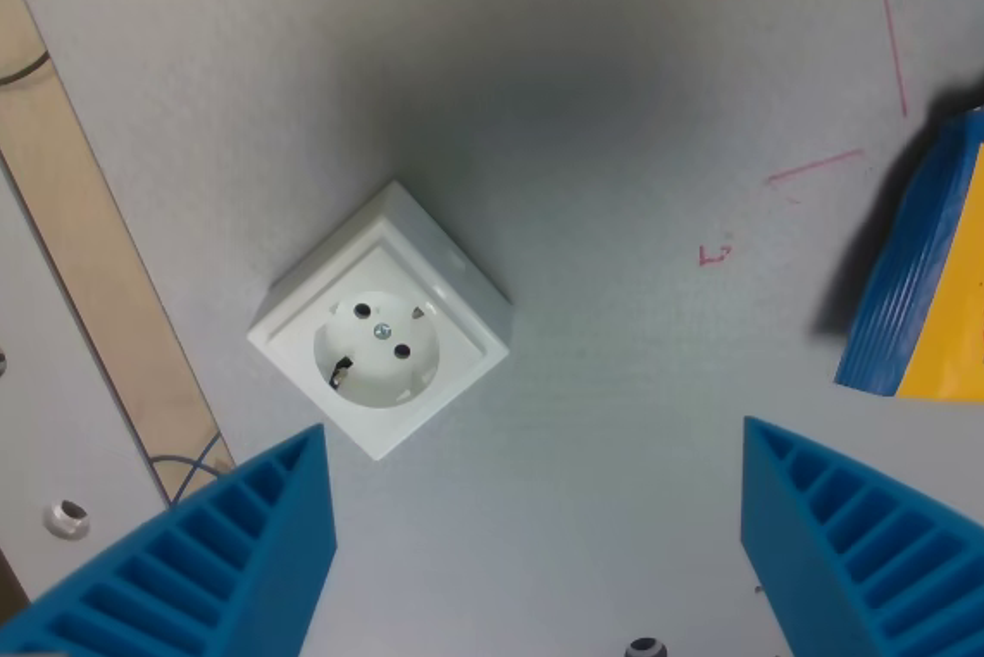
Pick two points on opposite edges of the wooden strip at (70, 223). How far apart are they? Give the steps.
Actual span ≈ 3.6 cm
Opposite edges: (40, 237), (115, 203)
Span in the image = √((115 - 40)² + (237 - 203)²) = 82 px
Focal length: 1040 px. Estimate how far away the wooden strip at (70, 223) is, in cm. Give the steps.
Distance from the camera = focal length · actual span / span in the image = 1040 · 3.6 / 82 = 45.7 cm
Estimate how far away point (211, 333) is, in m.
0.458
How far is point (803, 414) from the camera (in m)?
0.486
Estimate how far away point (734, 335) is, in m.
0.467
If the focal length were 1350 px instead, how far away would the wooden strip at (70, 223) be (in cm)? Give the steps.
Distance from the camera = focal length · actual span / span in the image = 1350 · 3.6 / 82 = 59.3 cm
